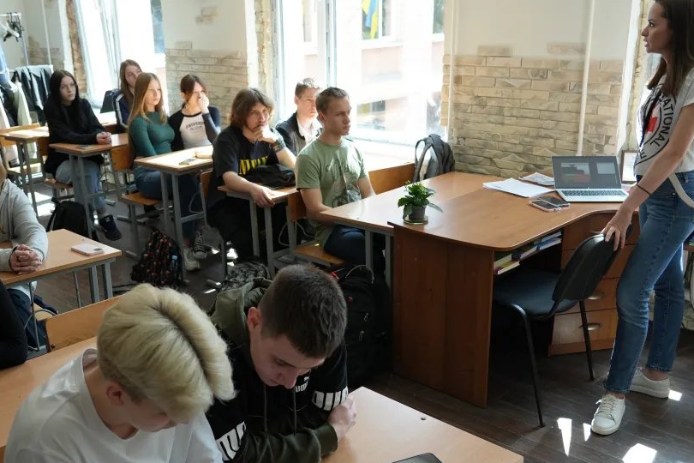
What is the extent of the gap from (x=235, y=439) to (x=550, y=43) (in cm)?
347

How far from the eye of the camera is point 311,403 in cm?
179

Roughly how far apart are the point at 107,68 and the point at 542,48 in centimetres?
528

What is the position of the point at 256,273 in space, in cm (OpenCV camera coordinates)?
(-48, 22, 385)

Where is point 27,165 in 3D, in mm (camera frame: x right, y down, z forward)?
(-2875, -601, 6363)

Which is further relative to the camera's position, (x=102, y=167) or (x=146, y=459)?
(x=102, y=167)

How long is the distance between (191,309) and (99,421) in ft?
0.84

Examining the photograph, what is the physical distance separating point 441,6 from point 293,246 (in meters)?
2.08

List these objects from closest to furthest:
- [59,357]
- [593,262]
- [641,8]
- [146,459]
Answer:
1. [146,459]
2. [59,357]
3. [593,262]
4. [641,8]

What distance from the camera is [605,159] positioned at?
3951 millimetres

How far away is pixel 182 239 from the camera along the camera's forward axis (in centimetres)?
505

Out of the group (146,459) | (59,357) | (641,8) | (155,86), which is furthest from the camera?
(155,86)

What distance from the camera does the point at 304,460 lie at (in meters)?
1.58

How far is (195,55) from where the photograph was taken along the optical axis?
6.39 m

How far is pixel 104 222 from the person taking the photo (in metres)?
5.70

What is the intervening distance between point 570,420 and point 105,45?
6556 mm

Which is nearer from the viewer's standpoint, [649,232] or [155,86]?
[649,232]

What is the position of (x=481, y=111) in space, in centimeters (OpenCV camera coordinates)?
(83, -74, 466)

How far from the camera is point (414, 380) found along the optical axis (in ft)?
11.6

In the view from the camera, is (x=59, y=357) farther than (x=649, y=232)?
No

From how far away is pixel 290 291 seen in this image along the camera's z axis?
153cm

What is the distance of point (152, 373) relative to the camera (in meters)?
1.09

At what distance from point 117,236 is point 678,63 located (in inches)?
166
